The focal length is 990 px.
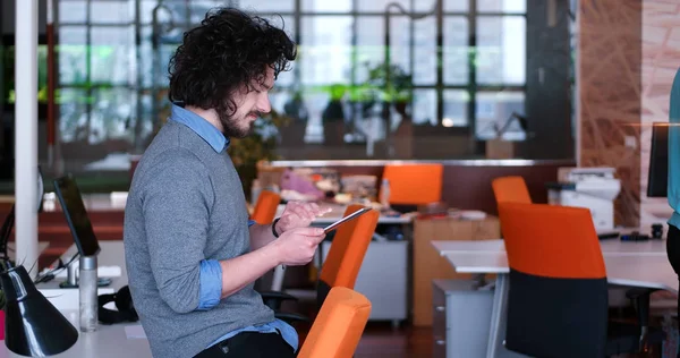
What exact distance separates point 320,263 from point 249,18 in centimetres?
507

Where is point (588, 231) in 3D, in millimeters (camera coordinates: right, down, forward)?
(1001, 212, 3975)

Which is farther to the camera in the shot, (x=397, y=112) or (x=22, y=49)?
(x=397, y=112)

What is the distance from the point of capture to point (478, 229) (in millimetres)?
7137

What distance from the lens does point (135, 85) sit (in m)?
12.2

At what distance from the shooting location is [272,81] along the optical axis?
2381 mm

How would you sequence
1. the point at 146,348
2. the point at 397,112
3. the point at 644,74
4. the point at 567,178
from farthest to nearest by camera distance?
the point at 397,112
the point at 567,178
the point at 644,74
the point at 146,348

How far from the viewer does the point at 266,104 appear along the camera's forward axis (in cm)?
237

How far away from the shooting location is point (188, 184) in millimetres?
2162

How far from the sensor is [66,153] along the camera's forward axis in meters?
12.1

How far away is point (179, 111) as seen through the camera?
2354mm

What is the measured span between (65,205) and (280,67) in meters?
1.24

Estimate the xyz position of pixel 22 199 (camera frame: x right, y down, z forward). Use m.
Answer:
(-1.36, 0.09, 4.22)

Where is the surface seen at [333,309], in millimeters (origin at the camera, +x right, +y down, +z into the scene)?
(-11, 237, 1792)

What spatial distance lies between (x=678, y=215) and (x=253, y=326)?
2.04 m

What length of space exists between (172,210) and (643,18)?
4.12m

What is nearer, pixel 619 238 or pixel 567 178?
pixel 619 238

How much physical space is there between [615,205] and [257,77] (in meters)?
4.95

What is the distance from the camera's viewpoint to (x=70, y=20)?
1292 centimetres

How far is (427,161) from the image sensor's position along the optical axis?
10867mm

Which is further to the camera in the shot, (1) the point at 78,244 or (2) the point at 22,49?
(2) the point at 22,49

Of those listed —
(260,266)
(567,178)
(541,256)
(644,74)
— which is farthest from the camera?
(567,178)

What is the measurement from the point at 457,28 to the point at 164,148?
33.0ft
